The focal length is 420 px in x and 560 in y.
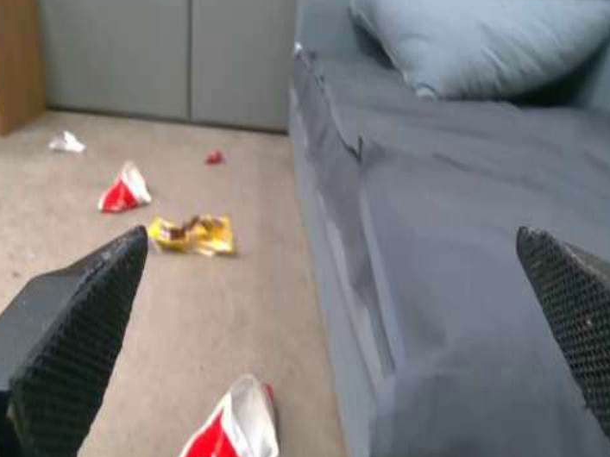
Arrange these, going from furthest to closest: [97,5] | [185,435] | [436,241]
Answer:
[97,5] > [185,435] > [436,241]

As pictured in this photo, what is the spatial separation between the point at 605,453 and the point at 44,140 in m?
1.50

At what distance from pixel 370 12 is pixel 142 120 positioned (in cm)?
90.1

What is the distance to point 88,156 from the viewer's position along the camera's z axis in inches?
49.57

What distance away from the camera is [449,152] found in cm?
56.1

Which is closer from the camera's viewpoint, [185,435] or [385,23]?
[185,435]

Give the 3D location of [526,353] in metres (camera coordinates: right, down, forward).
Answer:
(0.149, 0.063, 0.285)

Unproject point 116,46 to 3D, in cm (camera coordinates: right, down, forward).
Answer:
(-68.1, -49.3, 150.2)

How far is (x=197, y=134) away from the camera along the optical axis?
1.55 metres

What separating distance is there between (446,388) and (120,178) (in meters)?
0.99

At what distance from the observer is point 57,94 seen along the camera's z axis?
1536mm

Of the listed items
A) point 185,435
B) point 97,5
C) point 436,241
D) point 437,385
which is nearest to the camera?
point 437,385

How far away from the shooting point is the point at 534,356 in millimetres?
286

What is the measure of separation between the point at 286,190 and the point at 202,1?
0.65 m

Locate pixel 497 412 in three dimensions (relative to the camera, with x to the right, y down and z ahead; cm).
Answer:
(12.8, 9.2, 28.0)

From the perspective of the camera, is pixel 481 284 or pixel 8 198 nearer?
pixel 481 284

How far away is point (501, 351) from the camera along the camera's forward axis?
282mm

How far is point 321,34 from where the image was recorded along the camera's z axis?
56.80 inches

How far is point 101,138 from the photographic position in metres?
1.38

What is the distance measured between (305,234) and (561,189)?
61.1cm

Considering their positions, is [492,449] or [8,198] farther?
[8,198]

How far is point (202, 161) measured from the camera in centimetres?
134.4
